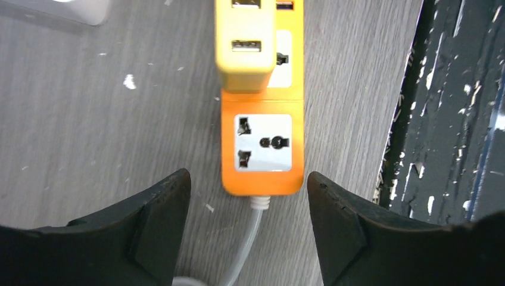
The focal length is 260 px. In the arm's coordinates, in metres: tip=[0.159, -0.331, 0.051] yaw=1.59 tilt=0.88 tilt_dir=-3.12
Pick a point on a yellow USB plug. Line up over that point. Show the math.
Yellow USB plug: at (246, 55)
Where the gripper would land: (248, 175)
Error right in the picture ≈ 0.000 m
Error up in the picture ≈ 0.054 m
Picture right, in the arm's axes = (cos(yaw), sin(yaw)) = (cos(1.59), sin(1.59)) = (-0.019, 1.000)
Picture up, in the arm's axes = (-sin(yaw), cos(yaw)) = (-1.000, -0.019)
Move = error right × picture right + error up × picture up = 0.000 × (-0.019, 1.000) + 0.054 × (-1.000, -0.019) = (-0.054, -0.001) m
Target = tip + move = (0.159, -0.331) + (-0.054, -0.001) = (0.105, -0.332) m
Distance to move = √((-0.054)² + (-0.001)²) = 0.054 m
Lined up to begin with (within 0.02 m)? 0.054 ≥ 0.02, so no
